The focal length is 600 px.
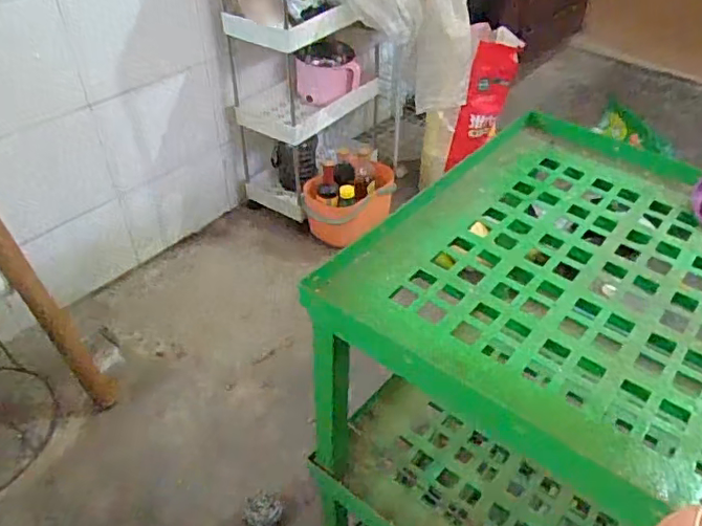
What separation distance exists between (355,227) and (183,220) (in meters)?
0.497

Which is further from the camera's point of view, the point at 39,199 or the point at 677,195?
the point at 39,199

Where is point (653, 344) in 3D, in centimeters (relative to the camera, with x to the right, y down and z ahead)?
(29.5, 7.9, 57.4)

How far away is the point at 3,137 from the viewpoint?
138.2cm

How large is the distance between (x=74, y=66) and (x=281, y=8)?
49.4 cm

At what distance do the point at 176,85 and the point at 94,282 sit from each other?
0.557m

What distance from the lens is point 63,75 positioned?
138.3 centimetres

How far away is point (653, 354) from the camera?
0.565 m

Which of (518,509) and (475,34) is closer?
(518,509)

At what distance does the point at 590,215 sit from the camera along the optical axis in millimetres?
720

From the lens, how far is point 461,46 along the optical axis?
61.26 inches

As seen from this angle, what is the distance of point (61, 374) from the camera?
1.416 meters

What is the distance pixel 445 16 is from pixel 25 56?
989 millimetres

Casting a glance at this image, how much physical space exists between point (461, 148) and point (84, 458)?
50.60 inches

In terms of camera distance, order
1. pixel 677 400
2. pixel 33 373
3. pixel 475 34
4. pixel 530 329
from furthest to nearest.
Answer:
pixel 475 34, pixel 33 373, pixel 530 329, pixel 677 400

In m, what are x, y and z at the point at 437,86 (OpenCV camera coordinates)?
(0.236, -0.483, 1.619)

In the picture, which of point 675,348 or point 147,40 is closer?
point 675,348

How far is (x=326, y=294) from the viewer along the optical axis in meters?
0.599

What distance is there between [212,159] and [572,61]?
1.758 m

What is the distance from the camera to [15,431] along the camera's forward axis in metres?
1.304

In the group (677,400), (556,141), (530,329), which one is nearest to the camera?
(677,400)

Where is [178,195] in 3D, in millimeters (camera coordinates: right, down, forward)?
(-480, -189, 1693)

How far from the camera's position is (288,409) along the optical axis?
4.306 ft
